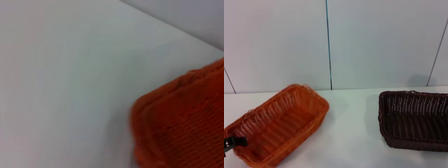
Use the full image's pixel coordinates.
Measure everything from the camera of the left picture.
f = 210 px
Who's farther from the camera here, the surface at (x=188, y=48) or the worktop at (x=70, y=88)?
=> the surface at (x=188, y=48)
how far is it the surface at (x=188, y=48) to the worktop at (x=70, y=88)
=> 24.8 cm
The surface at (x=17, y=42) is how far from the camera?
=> 29.8 cm
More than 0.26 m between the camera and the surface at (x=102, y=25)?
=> yes
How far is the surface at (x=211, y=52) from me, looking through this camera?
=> 42.7 cm
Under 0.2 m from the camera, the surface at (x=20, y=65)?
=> no
